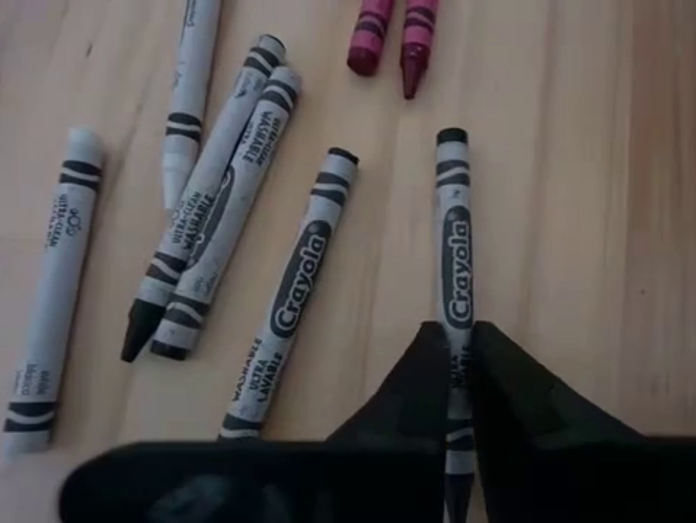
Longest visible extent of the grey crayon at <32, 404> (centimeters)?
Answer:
6.6 centimeters or so.
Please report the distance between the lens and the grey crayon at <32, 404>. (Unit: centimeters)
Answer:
That's 9.1 centimeters.
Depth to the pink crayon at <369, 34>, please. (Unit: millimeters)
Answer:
104 millimeters, roughly.
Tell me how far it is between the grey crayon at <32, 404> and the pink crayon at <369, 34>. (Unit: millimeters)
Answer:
approx 102 millimeters
